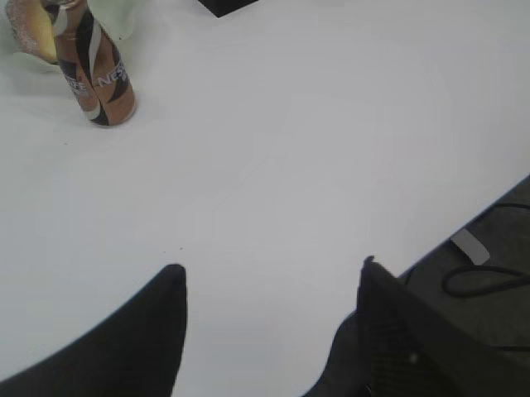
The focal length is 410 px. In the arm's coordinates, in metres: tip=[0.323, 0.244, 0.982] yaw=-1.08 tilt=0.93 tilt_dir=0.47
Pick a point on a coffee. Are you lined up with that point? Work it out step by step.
Coffee: pixel (101, 79)
Spot straight below the gripper: (259, 386)
Gap right in the picture ≈ -0.158 m
Gap up in the picture ≈ 0.259 m
Picture right, in the arm's axes = (cos(yaw), sin(yaw)) = (cos(-1.08), sin(-1.08)) = (0.471, -0.882)
Picture up, in the arm's axes = (-sin(yaw), cos(yaw)) = (0.882, 0.471)
Move = gap right × picture right + gap up × picture up = -0.158 × (0.471, -0.882) + 0.259 × (0.882, 0.471) = (0.154, 0.261) m
Target = tip + move = (0.323, 0.244) + (0.154, 0.261) = (0.477, 0.505) m
Length of the move = √(0.154² + 0.261²) = 0.303 m
Lined up (within 0.02 m)? 0.303 ≥ 0.02, so no
